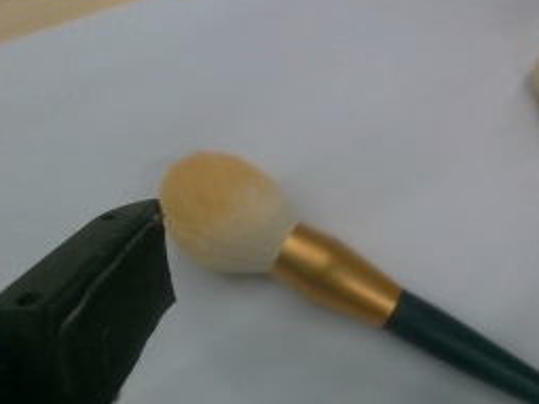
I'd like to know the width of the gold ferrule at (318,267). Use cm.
~2.2 cm.
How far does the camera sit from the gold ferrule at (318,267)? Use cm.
~16.3 cm.
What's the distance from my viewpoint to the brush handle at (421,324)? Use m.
~0.164 m.
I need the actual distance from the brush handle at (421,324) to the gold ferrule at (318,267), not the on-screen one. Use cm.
~4.3 cm.
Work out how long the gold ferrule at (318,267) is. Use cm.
~4.5 cm.
